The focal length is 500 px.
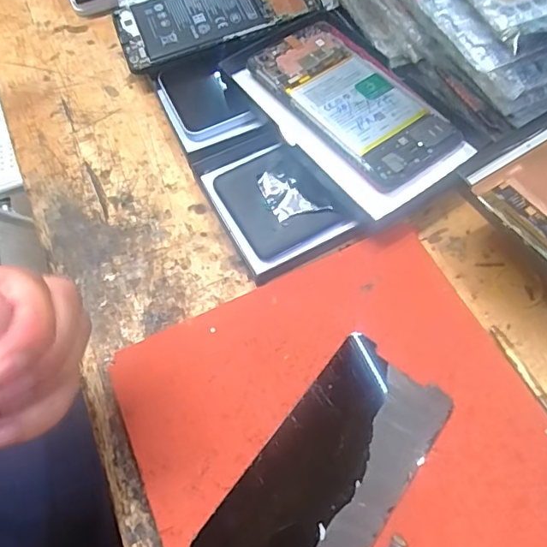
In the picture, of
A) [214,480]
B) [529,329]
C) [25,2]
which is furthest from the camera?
[25,2]

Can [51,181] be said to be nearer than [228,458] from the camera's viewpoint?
No

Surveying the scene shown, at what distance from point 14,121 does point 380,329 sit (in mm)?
318

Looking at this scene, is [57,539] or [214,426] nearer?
[214,426]

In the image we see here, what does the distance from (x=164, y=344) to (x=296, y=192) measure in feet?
0.430

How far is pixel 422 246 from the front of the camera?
12.51 inches

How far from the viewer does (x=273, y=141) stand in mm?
358

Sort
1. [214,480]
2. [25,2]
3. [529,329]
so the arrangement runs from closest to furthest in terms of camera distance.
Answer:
[214,480] < [529,329] < [25,2]

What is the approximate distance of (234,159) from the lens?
0.356m

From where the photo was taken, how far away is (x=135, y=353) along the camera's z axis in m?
0.294

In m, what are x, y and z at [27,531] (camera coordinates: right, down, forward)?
(-0.169, 0.176, 0.359)

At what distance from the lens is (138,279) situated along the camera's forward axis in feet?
1.057

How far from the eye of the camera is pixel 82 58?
0.420 m

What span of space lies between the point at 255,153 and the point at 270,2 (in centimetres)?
13.8

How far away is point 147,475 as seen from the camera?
0.870ft

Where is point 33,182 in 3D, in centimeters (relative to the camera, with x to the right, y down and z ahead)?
(-17.3, -6.6, 35.7)

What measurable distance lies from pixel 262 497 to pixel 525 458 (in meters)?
0.134

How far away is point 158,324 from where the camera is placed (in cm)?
30.7

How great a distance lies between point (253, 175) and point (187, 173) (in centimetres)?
5.1

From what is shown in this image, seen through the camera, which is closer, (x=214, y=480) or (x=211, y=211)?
(x=214, y=480)

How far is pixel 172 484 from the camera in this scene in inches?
10.32

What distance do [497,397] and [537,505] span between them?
0.170ft

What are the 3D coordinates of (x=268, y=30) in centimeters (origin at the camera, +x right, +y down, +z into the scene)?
(-0.4, -19.2, 38.1)
